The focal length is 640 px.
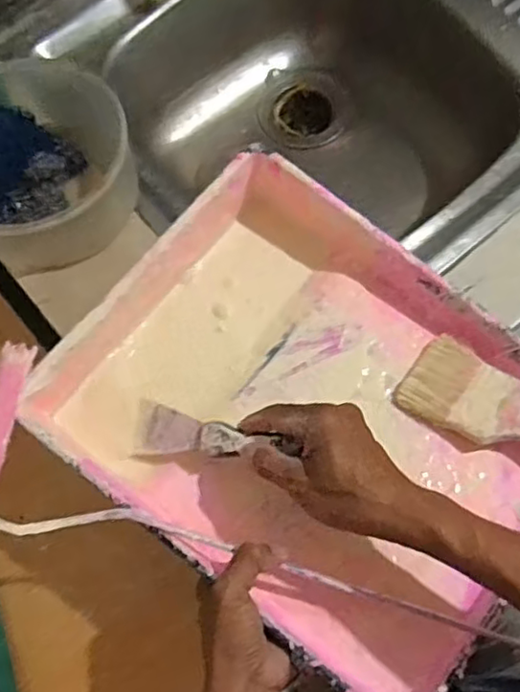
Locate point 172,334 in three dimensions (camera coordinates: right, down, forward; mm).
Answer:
(-71, -9, 522)

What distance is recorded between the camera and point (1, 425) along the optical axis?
0.426m

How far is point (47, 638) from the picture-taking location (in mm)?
555

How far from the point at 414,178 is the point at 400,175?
2.0cm

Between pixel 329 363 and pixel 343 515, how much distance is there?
0.163 metres

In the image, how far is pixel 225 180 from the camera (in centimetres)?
50.5

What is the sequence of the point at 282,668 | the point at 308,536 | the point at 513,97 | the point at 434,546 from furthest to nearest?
the point at 513,97 → the point at 308,536 → the point at 282,668 → the point at 434,546

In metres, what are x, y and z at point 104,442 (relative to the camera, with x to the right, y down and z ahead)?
(-0.119, 0.075, 0.489)

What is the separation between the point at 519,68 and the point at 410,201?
17.6cm

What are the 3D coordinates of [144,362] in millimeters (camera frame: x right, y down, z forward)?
(-92, 13, 508)

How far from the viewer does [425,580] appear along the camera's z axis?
17.67 inches

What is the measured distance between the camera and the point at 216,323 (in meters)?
0.530

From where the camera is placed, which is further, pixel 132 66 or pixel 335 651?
pixel 132 66

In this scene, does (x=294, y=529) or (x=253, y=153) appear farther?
(x=253, y=153)

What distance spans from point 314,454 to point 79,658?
0.329 m

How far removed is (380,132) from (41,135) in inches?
17.36

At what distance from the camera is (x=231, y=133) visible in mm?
835

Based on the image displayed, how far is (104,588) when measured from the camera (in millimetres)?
571

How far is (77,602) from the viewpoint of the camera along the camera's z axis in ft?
1.857

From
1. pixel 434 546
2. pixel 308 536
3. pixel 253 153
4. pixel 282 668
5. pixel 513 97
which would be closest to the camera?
pixel 434 546

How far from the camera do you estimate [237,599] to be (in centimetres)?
38.7

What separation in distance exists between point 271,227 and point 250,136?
30.8 cm

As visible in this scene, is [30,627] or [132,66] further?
[132,66]
